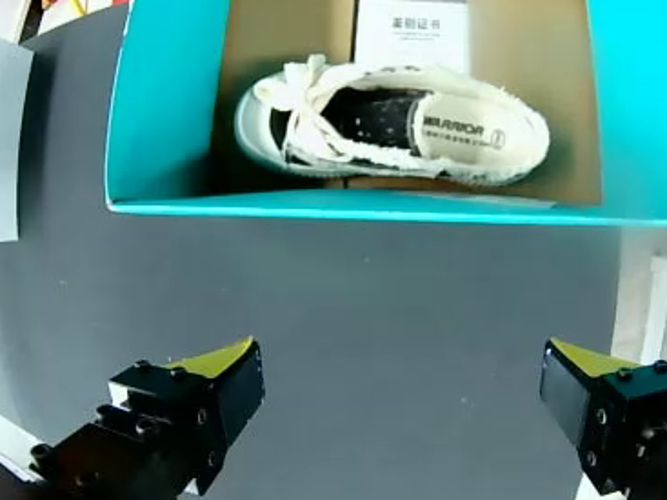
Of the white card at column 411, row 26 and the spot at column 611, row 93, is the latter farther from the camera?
no
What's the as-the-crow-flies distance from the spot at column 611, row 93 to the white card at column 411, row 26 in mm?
206 mm
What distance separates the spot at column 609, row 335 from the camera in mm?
318 mm
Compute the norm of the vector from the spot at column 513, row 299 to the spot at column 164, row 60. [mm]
372 mm
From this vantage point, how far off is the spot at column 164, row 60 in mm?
260 mm
